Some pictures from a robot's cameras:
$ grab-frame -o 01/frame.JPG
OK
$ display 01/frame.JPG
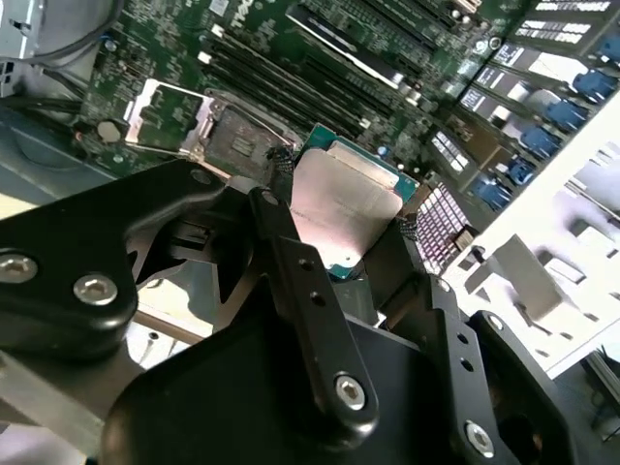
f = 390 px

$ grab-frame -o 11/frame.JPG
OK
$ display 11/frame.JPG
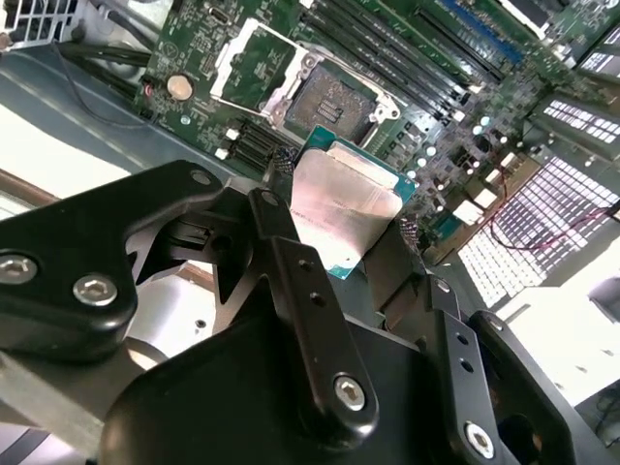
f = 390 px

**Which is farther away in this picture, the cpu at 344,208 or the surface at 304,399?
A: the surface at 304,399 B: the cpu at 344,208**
B

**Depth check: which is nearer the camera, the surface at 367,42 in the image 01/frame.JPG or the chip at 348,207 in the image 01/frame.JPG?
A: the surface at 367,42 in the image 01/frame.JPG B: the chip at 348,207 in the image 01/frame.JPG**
B

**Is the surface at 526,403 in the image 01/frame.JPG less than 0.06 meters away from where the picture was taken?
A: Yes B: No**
B

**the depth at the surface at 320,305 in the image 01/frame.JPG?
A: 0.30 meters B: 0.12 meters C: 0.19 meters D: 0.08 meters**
D

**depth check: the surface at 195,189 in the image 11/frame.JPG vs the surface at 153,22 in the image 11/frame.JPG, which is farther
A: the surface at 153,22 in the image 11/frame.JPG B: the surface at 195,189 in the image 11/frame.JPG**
A

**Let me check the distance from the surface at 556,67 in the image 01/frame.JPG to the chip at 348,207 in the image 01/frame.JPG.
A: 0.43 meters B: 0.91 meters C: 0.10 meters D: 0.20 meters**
D

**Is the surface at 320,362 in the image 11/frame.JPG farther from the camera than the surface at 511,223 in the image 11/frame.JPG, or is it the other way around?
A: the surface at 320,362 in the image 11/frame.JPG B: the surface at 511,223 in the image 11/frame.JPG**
B

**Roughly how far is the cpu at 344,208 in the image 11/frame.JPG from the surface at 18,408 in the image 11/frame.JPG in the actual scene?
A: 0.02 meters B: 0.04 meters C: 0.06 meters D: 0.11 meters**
D

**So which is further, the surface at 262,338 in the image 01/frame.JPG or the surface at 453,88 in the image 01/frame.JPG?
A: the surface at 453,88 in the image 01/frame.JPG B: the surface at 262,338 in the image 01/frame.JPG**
A

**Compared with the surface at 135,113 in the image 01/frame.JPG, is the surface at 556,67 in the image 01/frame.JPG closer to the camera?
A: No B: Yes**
B

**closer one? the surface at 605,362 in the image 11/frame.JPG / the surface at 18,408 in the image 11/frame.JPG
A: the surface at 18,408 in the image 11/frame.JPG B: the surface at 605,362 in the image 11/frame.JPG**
A

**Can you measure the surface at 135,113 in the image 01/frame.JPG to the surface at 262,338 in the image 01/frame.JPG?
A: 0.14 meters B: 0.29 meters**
B

